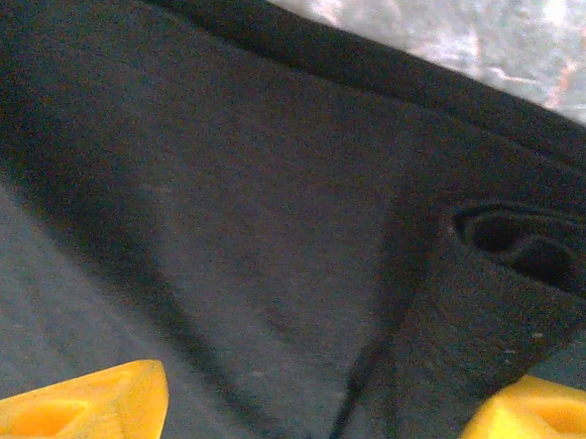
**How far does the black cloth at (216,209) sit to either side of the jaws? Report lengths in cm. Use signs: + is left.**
+2.4

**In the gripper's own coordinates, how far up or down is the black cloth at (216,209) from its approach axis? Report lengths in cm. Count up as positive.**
+3.2

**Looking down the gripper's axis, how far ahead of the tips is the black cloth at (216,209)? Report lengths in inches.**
1.1

